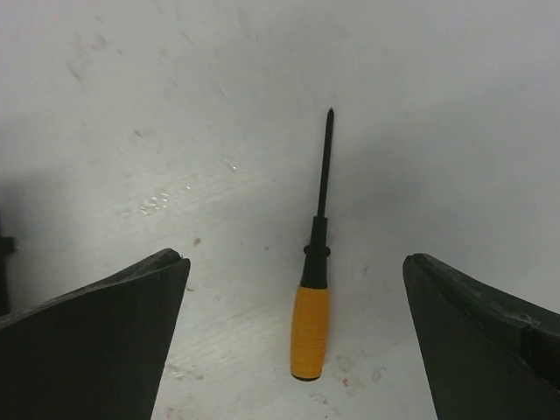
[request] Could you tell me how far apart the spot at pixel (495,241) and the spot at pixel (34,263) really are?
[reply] 28.8cm
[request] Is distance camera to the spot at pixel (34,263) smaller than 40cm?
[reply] Yes
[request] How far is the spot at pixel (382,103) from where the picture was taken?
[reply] 22.9cm
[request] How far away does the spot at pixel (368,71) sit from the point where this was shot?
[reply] 22.7cm
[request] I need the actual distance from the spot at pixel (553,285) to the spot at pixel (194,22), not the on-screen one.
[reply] 28.0cm
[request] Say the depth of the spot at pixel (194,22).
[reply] 22.6cm
